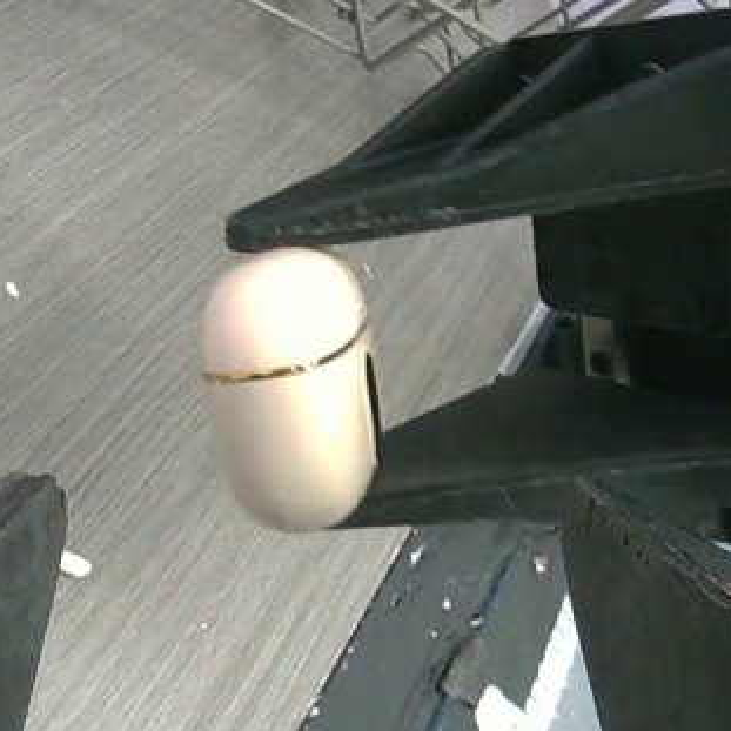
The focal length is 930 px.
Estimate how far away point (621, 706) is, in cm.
11.6
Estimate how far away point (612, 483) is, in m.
0.161
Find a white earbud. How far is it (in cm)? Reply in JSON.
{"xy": [290, 381], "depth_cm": 13.3}
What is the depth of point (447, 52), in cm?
55.1
